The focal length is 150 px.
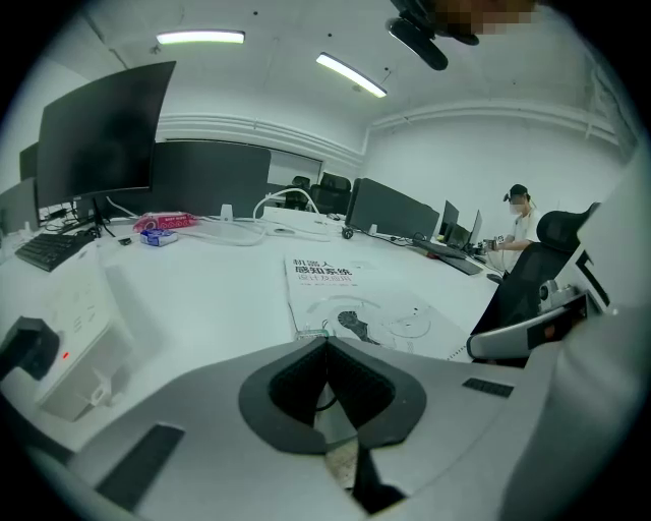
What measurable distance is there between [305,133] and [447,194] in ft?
8.85

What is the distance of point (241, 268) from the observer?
22.1 centimetres

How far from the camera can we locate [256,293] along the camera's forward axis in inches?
6.94

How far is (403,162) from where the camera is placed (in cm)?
247.4

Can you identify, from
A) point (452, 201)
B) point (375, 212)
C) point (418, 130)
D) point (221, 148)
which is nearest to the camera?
point (221, 148)

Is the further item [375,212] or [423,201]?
[423,201]

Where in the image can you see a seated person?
(519, 218)

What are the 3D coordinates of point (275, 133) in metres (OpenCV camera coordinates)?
(-0.951, -2.406, 2.305)

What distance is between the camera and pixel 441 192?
6.472 feet

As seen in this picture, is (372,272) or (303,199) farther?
(303,199)

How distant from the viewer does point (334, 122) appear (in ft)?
8.46

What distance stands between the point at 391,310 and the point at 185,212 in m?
0.62

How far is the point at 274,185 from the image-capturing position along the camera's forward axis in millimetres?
2912

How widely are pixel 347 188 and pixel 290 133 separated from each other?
2.05 meters

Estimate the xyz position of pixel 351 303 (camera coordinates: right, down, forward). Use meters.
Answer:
(0.030, 0.049, 0.178)

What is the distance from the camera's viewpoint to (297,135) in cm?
243.2

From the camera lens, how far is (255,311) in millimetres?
148

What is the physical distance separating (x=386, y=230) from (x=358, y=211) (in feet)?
0.75
